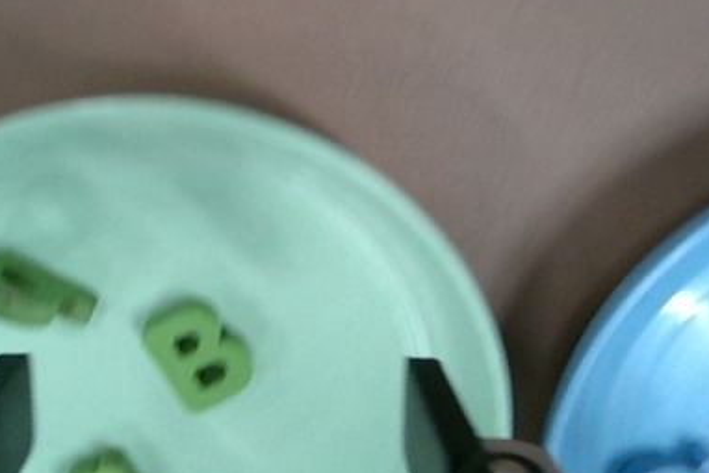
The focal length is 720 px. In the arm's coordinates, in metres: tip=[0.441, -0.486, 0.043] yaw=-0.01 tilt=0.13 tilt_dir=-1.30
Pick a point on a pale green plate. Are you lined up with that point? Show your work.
Pale green plate: at (164, 201)
Where the gripper would land: (220, 329)
Offset right in the image ≈ -0.014 m
Offset up in the image ≈ 0.037 m
Image right, in the arm's axes = (cos(yaw), sin(yaw)) = (cos(-0.01), sin(-0.01)) = (1.000, -0.010)
Image up, in the arm's axes = (-sin(yaw), cos(yaw)) = (0.010, 1.000)
Move = offset right × image right + offset up × image up = -0.014 × (1.000, -0.010) + 0.037 × (0.010, 1.000) = (-0.014, 0.037) m
Target = tip + move = (0.441, -0.486) + (-0.014, 0.037) = (0.427, -0.449) m
Distance to move = √((-0.014)² + 0.037²) = 0.040 m
Lined up (within 0.02 m)? 0.040 ≥ 0.02, so no
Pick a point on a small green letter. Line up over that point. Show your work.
Small green letter: at (205, 360)
Where the gripper would land: (220, 329)
Offset right in the image ≈ -0.004 m
Offset up in the image ≈ -0.007 m
Image right, in the arm's axes = (cos(yaw), sin(yaw)) = (cos(-0.01), sin(-0.01)) = (1.000, -0.010)
Image up, in the arm's axes = (-sin(yaw), cos(yaw)) = (0.010, 1.000)
Move = offset right × image right + offset up × image up = -0.004 × (1.000, -0.010) + (-0.007) × (0.010, 1.000) = (-0.004, -0.007) m
Target = tip + move = (0.441, -0.486) + (-0.004, -0.007) = (0.437, -0.493) m
Distance to move = √((-0.004)² + (-0.007)²) = 0.008 m
Lined up before moving (within 0.02 m)? 0.008 < 0.02, so yes
